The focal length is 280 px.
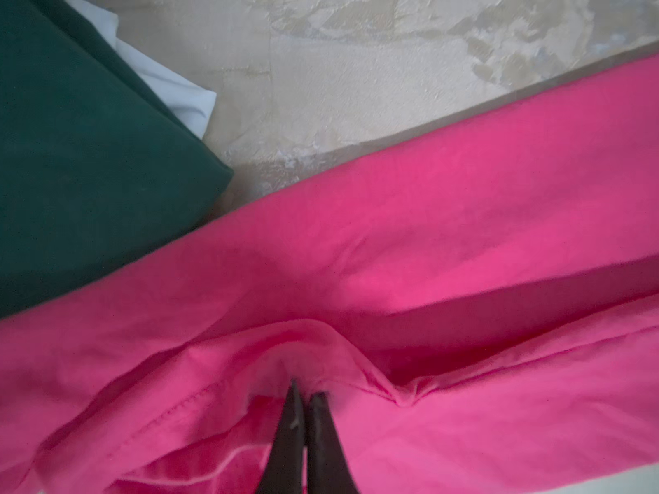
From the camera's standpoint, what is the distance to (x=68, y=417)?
0.108 m

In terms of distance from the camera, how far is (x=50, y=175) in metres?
0.105

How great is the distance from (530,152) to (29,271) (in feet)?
0.818

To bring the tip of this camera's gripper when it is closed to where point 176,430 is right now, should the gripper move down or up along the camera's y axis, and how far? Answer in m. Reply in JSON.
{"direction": "down", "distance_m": 0.029}

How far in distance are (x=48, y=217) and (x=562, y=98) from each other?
258 millimetres

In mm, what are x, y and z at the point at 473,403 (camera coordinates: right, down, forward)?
(71, 73, 147)

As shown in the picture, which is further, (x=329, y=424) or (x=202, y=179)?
(x=202, y=179)

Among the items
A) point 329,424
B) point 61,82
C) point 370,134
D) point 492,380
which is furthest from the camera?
point 370,134

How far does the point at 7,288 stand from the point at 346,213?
0.511 ft

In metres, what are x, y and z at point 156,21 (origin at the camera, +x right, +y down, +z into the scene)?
(-0.104, -0.127, 0.154)

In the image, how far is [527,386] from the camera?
0.489 feet

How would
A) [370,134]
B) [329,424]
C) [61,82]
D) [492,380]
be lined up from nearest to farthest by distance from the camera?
[329,424] < [61,82] < [492,380] < [370,134]

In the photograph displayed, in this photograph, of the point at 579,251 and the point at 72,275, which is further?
the point at 579,251

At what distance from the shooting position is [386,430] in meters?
0.142

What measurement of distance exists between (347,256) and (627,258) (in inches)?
5.95

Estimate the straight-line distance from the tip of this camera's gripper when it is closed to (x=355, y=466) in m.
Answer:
0.085

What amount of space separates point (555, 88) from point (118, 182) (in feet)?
0.743

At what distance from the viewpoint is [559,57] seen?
165mm

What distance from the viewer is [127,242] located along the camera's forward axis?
0.115m

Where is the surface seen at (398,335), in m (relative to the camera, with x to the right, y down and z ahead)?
(0.036, 0.044, 0.154)

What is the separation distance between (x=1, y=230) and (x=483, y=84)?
0.248 meters

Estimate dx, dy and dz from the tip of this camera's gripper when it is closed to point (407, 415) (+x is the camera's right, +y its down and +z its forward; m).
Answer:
(0.047, 0.029, 0.047)

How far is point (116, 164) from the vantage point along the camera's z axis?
0.109 metres

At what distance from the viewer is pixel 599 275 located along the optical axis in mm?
164

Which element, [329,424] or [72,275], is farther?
[72,275]

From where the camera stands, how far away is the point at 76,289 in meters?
0.110

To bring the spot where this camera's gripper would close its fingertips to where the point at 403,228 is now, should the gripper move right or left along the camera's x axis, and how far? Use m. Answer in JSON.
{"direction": "right", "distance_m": 0.049}
